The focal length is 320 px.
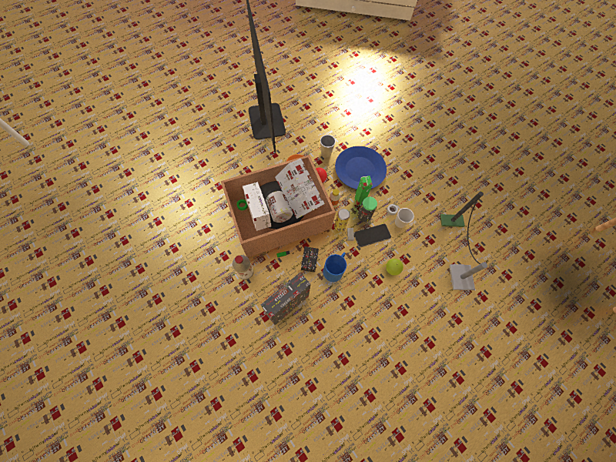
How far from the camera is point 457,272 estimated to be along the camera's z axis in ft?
4.589

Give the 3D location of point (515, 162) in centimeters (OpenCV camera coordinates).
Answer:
(105.8, -34.8, 164.9)

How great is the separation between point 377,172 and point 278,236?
0.621 m

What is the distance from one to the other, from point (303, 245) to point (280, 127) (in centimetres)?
65.7

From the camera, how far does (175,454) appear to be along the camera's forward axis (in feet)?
3.695

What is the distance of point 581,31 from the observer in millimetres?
2058

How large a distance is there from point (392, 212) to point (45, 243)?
1539 millimetres

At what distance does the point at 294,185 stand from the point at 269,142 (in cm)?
50.7

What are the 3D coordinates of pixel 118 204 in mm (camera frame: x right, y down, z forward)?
(-871, -122, 1489)

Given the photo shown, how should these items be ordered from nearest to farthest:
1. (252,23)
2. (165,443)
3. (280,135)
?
(165,443) → (252,23) → (280,135)

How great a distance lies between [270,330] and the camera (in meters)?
1.295

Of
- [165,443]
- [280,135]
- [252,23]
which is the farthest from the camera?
[280,135]

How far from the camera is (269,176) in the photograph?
1443 mm

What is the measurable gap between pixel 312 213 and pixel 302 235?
135 millimetres

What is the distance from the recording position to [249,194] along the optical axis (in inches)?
51.39

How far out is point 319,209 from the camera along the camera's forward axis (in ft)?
4.945

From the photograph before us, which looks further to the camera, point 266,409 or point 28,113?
point 28,113

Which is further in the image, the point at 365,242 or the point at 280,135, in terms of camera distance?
the point at 280,135

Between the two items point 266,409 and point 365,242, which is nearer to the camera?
point 266,409

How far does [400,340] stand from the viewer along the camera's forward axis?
1.296 metres

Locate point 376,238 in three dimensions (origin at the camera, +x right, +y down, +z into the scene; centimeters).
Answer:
(31.0, 3.3, 145.5)

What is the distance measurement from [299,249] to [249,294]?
0.934 ft

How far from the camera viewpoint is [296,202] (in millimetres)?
1301
